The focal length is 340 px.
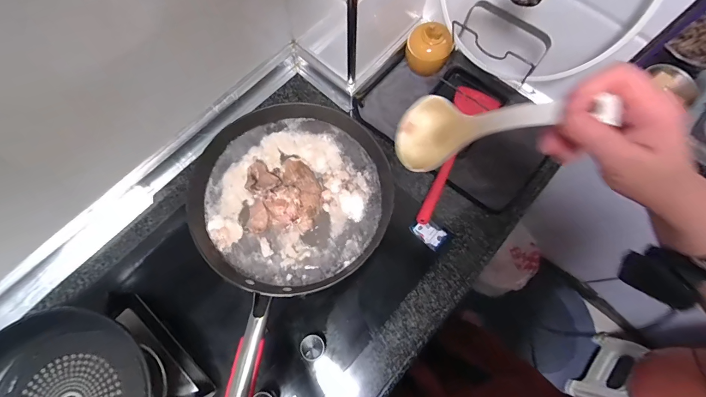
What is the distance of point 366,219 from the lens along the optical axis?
52.6 centimetres

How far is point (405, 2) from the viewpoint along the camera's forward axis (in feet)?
2.540

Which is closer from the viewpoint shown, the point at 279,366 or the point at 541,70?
the point at 279,366

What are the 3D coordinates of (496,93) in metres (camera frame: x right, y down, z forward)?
(0.310, -0.226, 0.724)

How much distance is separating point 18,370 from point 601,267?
1644mm

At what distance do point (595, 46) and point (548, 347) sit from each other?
132.4 centimetres

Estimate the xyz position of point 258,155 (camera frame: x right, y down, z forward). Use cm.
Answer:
(-15.8, -7.1, 55.8)

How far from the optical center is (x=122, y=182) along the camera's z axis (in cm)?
63.2

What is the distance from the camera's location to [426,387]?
1.859ft

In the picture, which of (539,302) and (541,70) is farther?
(539,302)

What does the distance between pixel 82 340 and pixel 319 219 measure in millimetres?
396

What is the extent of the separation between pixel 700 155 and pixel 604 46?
1.367 feet

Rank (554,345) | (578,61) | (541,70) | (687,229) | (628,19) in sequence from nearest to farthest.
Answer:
(687,229) → (628,19) → (578,61) → (541,70) → (554,345)

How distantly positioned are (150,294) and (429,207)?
53.7cm

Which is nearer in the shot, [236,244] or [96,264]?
[236,244]

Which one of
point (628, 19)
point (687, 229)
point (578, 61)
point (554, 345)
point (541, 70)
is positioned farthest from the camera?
point (554, 345)

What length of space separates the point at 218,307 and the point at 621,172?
688 mm

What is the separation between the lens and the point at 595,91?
0.237 m

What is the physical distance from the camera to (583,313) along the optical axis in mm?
1376

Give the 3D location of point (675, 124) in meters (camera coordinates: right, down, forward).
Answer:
(0.223, -0.051, 0.231)

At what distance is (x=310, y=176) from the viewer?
21.03 inches

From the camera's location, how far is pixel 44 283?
62.0 cm

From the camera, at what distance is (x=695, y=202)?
0.252 metres
